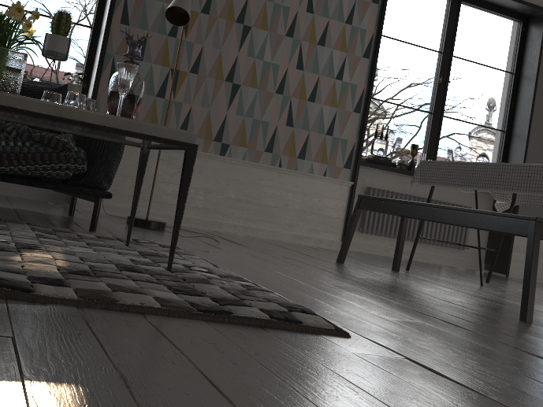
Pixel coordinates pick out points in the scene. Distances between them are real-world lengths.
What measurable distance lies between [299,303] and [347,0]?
413cm

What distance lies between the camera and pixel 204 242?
4.26 metres

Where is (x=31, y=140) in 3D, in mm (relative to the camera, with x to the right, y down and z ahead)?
(-1173, -307, 3358)

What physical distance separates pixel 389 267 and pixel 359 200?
2.58ft

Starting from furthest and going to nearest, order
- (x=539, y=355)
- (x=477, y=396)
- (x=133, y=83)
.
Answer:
(x=133, y=83) → (x=539, y=355) → (x=477, y=396)

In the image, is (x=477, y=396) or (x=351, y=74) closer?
(x=477, y=396)

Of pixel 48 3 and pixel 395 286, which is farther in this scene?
pixel 48 3

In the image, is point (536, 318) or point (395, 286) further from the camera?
point (395, 286)

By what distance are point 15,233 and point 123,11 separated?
2.89m

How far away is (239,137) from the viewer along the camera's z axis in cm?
561

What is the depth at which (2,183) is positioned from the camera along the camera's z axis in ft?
17.0

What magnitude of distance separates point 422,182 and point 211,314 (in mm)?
3389

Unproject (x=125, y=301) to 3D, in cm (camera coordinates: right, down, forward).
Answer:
(-36, 24, 171)

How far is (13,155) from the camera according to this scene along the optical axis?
3288mm

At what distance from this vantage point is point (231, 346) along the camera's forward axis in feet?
4.98

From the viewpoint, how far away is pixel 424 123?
43293mm

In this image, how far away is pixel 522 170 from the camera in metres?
4.05

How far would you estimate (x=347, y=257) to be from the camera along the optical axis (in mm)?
5248

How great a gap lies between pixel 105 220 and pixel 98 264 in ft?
7.54

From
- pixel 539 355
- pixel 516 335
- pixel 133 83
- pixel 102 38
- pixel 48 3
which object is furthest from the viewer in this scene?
pixel 48 3

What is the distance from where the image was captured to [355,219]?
4529 mm

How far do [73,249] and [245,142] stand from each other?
3204 mm

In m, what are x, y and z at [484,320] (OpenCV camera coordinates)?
(0.85, 0.46, 2.90)
